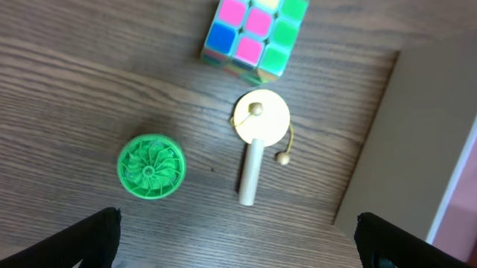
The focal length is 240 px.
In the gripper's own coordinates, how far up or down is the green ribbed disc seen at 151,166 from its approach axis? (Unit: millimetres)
down: 26 millimetres
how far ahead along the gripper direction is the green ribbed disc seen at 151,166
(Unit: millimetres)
77 millimetres
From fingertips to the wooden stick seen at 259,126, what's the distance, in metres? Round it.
0.12 metres
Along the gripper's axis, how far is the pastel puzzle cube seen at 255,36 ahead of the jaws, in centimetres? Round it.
10 centimetres
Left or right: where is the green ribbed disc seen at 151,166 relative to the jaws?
left
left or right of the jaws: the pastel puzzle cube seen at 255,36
right
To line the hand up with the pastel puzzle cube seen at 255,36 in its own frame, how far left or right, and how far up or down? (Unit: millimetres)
right: 11 millimetres / up: 61 millimetres
